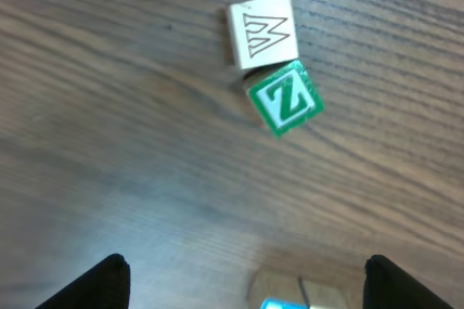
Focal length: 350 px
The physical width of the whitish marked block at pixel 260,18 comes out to 30mm.
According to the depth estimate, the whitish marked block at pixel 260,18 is 164mm from the camera.
